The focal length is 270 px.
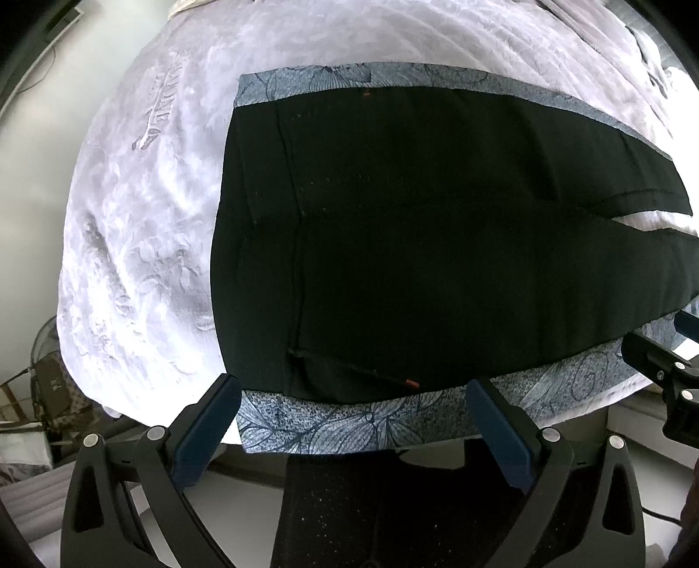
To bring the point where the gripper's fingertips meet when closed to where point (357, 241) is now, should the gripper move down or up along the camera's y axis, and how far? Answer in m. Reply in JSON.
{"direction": "up", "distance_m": 0.073}

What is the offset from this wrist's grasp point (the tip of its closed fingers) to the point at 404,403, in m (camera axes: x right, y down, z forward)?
(0.035, 0.034, 0.028)

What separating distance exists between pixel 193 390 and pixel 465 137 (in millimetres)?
338

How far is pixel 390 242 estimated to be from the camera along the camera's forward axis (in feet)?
0.61

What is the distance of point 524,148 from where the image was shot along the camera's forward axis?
0.633 feet

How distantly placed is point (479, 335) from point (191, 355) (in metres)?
0.23

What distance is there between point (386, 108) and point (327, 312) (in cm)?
19.6

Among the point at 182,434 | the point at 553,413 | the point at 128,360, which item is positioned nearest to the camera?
the point at 182,434

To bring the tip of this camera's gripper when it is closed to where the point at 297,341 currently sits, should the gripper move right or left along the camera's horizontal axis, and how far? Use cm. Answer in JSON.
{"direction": "left", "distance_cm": 3.5}

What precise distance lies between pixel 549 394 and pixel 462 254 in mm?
129

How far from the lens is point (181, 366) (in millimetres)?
202

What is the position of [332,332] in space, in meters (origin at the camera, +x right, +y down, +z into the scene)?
(-0.012, 0.025, 0.174)

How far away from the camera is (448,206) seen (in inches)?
7.40

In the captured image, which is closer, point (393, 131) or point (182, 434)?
point (182, 434)

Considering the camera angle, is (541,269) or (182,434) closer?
(182,434)

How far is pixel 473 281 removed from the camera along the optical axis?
171 mm

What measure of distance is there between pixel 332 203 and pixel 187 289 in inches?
5.83

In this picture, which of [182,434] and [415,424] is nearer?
[182,434]

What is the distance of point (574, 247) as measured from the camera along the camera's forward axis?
0.554ft

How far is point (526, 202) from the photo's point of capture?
0.603ft

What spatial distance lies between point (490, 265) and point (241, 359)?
19.2 cm

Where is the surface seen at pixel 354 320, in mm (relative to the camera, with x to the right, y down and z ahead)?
(3, 16, 175)

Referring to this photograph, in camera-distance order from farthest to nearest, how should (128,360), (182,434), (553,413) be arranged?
(128,360) → (553,413) → (182,434)

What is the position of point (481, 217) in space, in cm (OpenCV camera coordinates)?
(10.1, -6.0, 18.3)

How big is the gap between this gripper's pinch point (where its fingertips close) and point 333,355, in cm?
4.2

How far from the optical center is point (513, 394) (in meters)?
0.15

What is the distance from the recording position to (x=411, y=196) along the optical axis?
0.633 feet
